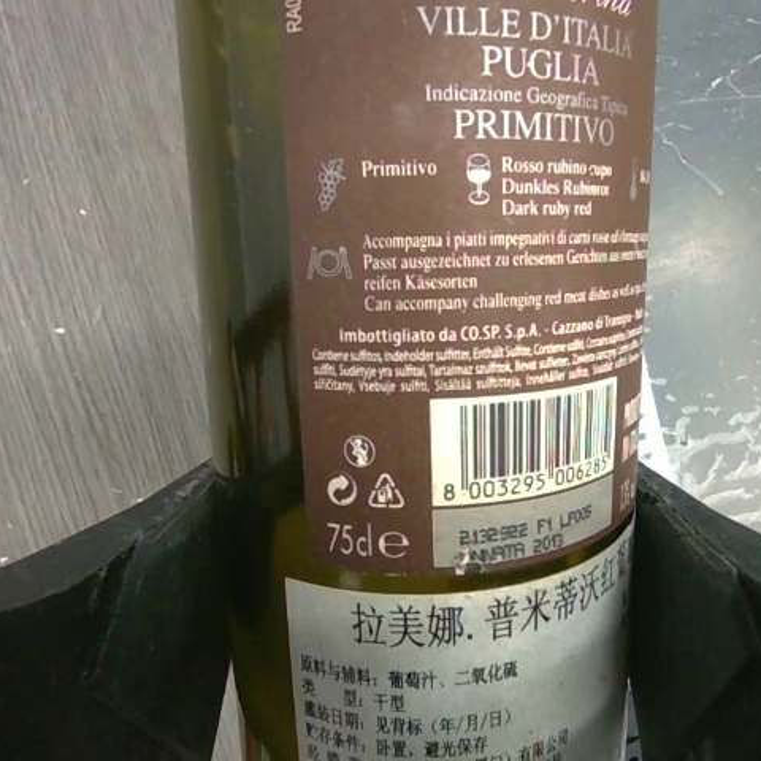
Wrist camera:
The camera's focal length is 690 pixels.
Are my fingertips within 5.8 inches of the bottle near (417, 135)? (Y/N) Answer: Y.
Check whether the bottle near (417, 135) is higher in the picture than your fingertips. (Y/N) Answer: Y.
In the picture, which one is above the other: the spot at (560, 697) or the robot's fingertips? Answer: The robot's fingertips.
